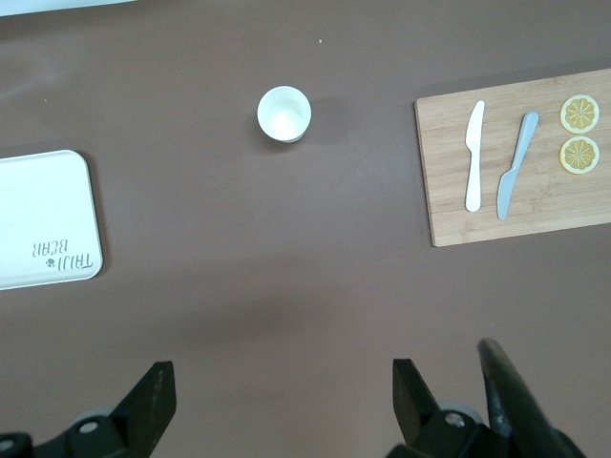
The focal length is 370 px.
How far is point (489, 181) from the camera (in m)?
0.584
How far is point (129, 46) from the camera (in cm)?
60.6
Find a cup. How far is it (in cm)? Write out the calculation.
Position in the image: (283, 112)
Opposite edges: (275, 138), (292, 87)
Size in pixels = √((292 − 275)² + (138 − 87)²) = 54 px
Actual size ≈ 8.1 cm
Distance from the camera = focal length × actual size / size in pixels = 370 × 8.1 / 54 = 55.5 cm
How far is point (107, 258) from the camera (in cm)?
63.0
